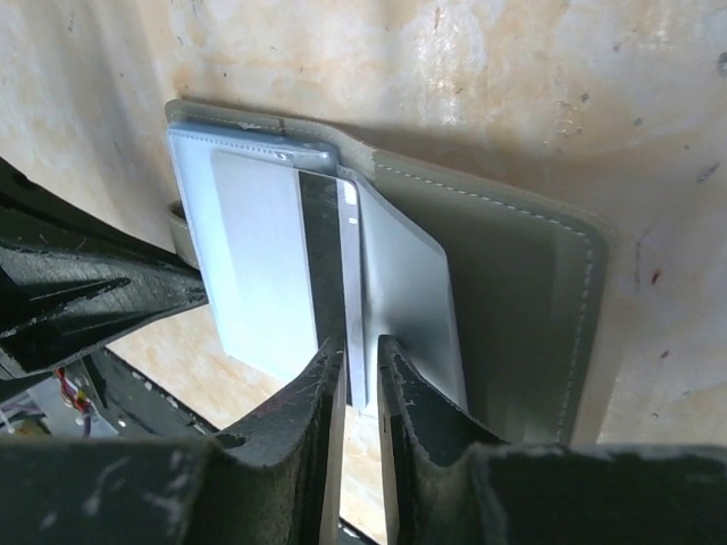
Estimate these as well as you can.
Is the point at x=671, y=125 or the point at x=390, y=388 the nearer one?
the point at x=671, y=125
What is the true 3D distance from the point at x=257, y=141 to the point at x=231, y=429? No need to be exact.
9 centimeters
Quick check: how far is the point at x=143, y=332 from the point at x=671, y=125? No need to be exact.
31 centimeters
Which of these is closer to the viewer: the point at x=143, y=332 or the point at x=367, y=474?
the point at x=367, y=474
